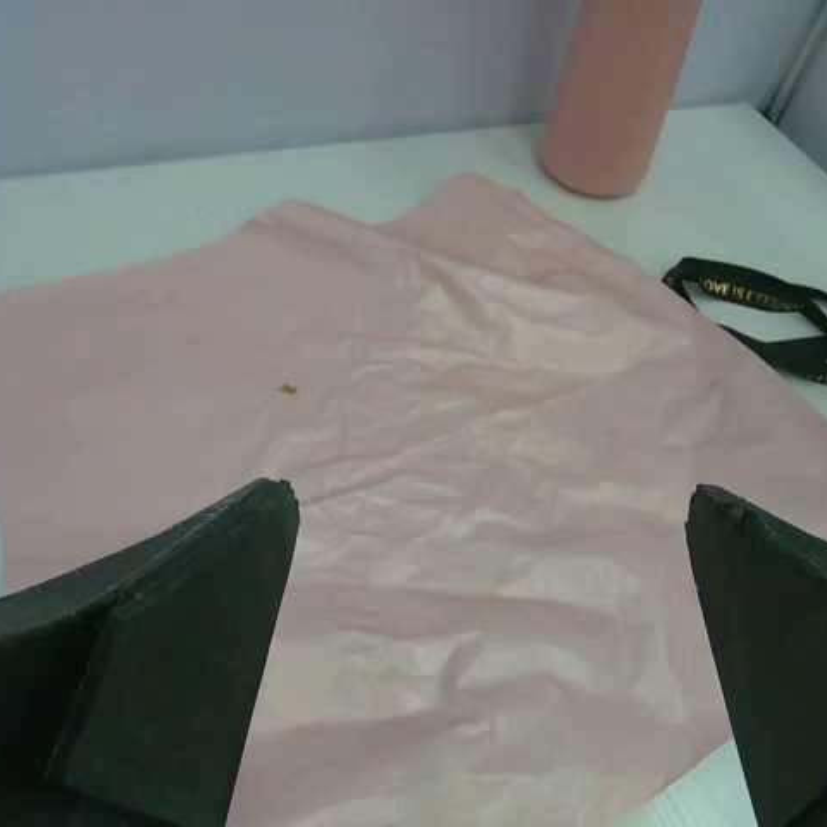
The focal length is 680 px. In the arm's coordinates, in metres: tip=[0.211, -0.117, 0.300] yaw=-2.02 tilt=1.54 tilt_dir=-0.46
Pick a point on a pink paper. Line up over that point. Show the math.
Pink paper: pixel (500, 429)
Where the gripper would land: (408, 763)
Error right in the picture ≈ 0.053 m
Error up in the picture ≈ 0.234 m
Picture right, in the arm's axes = (cos(yaw), sin(yaw)) = (cos(-2.02), sin(-2.02)) = (-0.434, -0.901)
Picture up, in the arm's axes = (-sin(yaw), cos(yaw)) = (0.901, -0.434)
Move = error right * picture right + error up * picture up = 0.053 * (-0.434, -0.901) + 0.234 * (0.901, -0.434) = (0.188, -0.149) m
Target = tip + move = (0.211, -0.117) + (0.188, -0.149) = (0.399, -0.266) m
Length of the move = sqrt(0.188^2 + (-0.149)^2) = 0.240 m
Already lined up (within 0.02 m)? 0.240 >= 0.02, so no
